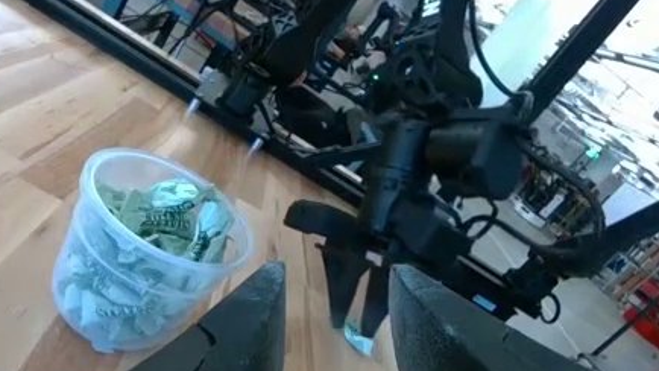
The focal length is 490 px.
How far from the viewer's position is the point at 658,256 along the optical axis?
3966mm

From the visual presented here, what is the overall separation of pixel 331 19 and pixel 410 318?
612 millimetres

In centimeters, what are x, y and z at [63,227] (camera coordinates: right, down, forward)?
(-19.1, 3.0, 33.8)

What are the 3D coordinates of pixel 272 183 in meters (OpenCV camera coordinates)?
(-0.077, -0.002, 0.652)

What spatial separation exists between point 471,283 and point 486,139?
0.556m

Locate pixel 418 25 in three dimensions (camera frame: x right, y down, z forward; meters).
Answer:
(0.085, -0.154, 0.486)

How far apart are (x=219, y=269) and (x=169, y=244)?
38mm

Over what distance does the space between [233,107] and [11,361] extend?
0.533 meters

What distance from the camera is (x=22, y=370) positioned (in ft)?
0.770

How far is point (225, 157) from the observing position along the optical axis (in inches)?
24.79

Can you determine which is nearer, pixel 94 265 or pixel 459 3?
pixel 94 265

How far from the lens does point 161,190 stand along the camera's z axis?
29.1 centimetres

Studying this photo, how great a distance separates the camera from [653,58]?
4295 millimetres

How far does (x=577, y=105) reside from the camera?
179.14 inches

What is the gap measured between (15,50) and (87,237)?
388mm

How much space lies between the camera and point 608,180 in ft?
14.503

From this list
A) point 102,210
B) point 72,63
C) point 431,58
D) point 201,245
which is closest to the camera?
point 102,210

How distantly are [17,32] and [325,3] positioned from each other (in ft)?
1.233

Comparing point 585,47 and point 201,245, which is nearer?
point 201,245

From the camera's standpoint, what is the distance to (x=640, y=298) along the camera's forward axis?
3.968 metres

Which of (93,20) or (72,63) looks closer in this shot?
(72,63)

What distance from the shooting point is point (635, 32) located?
4.336 m

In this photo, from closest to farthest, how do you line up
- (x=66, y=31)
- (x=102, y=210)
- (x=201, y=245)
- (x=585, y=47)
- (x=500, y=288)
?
(x=102, y=210)
(x=201, y=245)
(x=66, y=31)
(x=585, y=47)
(x=500, y=288)
